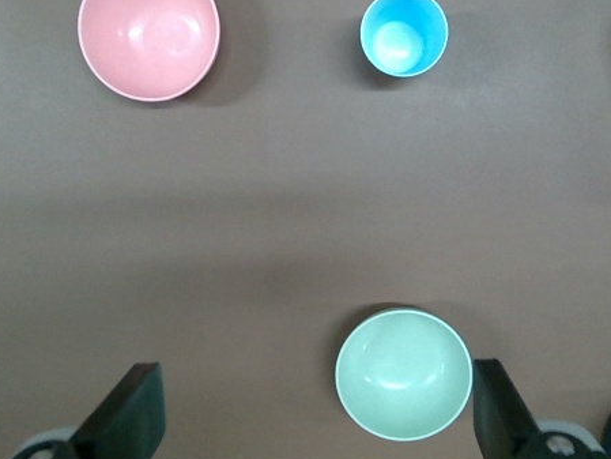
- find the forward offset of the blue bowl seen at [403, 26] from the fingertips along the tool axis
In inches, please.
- approx. 15.4 in
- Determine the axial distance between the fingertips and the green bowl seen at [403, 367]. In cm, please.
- approx. 38.1 cm
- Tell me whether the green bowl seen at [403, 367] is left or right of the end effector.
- right
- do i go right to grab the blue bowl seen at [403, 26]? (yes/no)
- yes
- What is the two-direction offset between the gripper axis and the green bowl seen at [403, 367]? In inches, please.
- 2.6 in right, 7.6 in down
